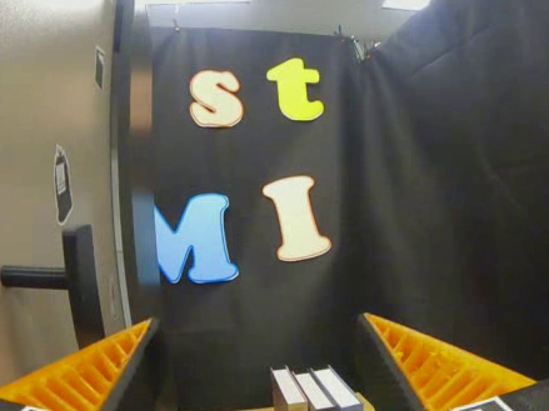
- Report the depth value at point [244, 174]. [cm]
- 118.5 cm
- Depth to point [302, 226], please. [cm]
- 118.5 cm
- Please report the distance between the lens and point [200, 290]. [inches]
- 43.0 in
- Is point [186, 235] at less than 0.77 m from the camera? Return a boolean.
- false
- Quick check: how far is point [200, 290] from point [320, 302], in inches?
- 13.7 in
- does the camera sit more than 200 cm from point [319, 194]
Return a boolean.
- false
